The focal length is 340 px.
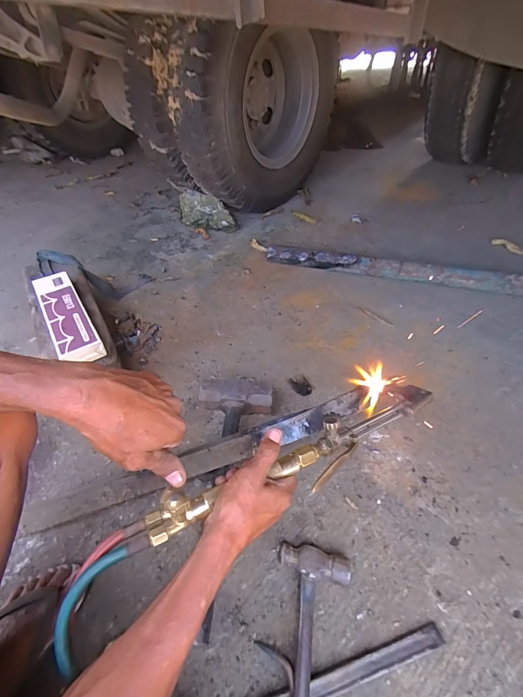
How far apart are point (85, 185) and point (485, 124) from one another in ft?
6.195

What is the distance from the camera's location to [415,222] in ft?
4.570

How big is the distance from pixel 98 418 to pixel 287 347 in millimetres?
648

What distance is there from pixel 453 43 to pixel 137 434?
1659mm

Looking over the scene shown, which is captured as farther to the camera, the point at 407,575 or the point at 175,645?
the point at 407,575

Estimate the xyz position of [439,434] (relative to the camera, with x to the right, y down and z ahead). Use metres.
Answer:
(0.351, 0.171, 0.706)

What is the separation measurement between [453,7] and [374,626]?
1693mm

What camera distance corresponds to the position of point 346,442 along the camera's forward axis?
0.481m

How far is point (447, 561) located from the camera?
55.0cm

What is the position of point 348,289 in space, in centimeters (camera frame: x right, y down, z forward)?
(25.7, -18.0, 104.0)

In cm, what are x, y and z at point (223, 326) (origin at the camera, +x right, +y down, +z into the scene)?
(-11.3, -6.3, 96.5)

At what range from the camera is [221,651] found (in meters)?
0.477

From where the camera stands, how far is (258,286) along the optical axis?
42.95 inches

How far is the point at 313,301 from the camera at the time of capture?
3.331ft

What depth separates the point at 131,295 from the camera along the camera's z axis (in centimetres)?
106.1

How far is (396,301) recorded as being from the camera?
3.277 feet

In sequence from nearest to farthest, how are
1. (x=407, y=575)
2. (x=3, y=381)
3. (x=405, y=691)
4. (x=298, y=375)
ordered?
(x=3, y=381) < (x=405, y=691) < (x=407, y=575) < (x=298, y=375)

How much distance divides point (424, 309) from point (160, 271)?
84.0 cm

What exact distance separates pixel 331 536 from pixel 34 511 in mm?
519

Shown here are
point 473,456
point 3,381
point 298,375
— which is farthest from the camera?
point 298,375

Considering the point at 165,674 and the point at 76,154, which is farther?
the point at 76,154

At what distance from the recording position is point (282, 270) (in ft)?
3.761

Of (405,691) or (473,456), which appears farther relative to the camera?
(473,456)
